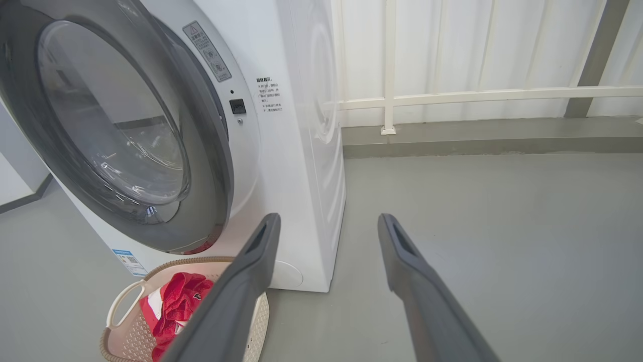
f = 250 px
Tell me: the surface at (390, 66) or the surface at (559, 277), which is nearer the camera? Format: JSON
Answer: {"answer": "surface at (559, 277)"}
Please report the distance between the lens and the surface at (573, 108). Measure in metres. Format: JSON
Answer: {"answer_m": 1.021}
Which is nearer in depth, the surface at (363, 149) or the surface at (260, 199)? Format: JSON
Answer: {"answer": "surface at (260, 199)"}
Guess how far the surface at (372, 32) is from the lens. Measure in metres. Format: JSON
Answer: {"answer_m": 0.942}
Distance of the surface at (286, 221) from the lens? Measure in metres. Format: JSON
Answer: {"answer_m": 0.444}
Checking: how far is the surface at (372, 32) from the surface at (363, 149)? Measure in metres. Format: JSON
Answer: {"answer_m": 0.454}
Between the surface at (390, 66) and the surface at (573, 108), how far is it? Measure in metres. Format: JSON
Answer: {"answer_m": 0.837}
